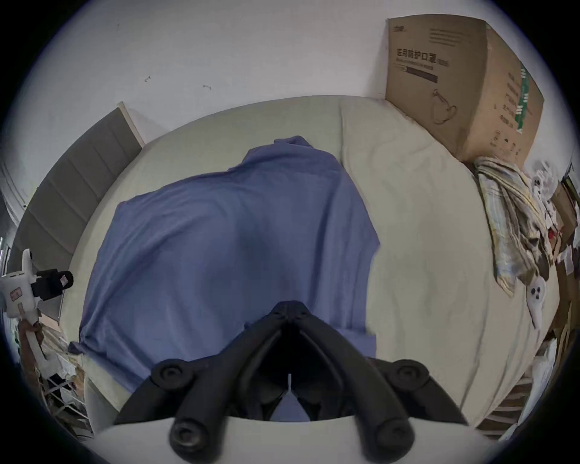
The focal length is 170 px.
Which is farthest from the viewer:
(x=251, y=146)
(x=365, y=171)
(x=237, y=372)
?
(x=251, y=146)

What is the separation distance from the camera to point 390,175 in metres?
0.28

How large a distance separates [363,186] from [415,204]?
97mm

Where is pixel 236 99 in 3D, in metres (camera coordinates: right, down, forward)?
(-0.273, -0.682, 0.682)

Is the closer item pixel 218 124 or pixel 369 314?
pixel 369 314

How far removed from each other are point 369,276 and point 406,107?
2.586 feet

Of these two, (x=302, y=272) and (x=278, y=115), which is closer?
(x=302, y=272)

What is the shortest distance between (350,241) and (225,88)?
3.062ft

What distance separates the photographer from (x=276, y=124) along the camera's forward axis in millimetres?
464

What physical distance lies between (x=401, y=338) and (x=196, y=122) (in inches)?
42.20

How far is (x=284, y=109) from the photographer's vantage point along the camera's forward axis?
0.56m

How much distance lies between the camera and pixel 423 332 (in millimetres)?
140

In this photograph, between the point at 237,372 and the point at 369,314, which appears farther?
the point at 369,314

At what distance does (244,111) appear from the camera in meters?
0.62

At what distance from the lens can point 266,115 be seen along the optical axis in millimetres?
534

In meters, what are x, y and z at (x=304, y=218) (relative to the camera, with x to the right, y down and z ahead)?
(0.020, -0.019, 0.236)

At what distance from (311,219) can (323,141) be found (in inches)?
9.77

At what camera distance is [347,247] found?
0.682 feet

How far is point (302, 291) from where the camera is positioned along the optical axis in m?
0.18

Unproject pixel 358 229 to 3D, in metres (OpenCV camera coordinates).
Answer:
(0.093, -0.004, 0.222)

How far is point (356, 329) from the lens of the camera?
0.16 metres

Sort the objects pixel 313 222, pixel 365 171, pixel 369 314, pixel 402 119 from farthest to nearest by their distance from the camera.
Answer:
pixel 402 119
pixel 365 171
pixel 313 222
pixel 369 314

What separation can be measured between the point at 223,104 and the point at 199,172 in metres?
0.63
